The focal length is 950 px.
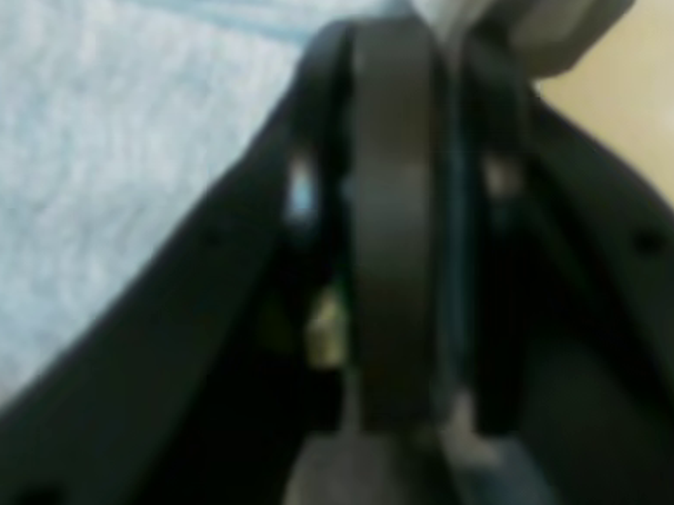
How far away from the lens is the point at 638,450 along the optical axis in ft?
0.23

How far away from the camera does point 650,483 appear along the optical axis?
2.76 inches

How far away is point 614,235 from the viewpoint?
0.08m

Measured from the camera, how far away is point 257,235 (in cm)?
8.5

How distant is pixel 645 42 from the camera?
0.354 ft
